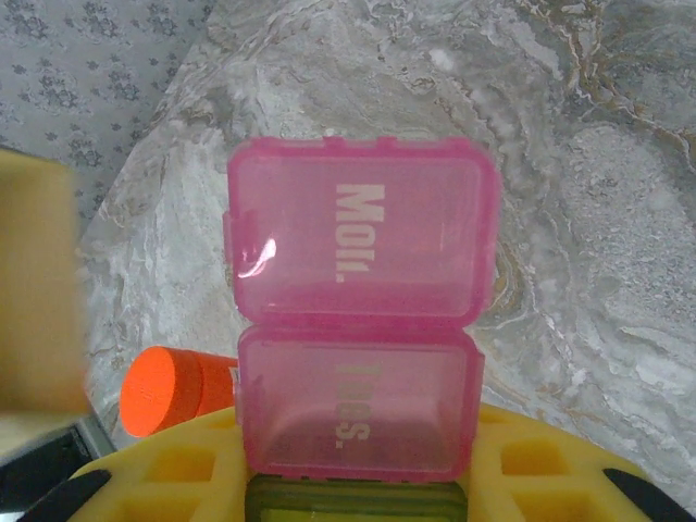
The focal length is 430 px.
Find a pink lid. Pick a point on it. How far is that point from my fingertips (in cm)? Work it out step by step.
Where the fingertips would meet: pixel (354, 422), depth ≈ 9.3 cm
Pink lid: pixel (349, 233), depth ≈ 6.4 cm
Forward = object depth - fingertip depth = 6.4 - 9.3 = -2.9 cm
Right of the fingertips ≈ -0.1 cm
Down from the fingertips ≈ -4.0 cm
Straight-line distance = √(forward² + right² + down²) = √((-2.9)² + (-0.1)² + (-4.0)²) = 4.9 cm
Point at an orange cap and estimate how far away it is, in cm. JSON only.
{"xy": [163, 383], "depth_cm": 23.3}
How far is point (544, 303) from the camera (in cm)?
24.4
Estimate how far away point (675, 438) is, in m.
0.194
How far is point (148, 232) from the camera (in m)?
0.510
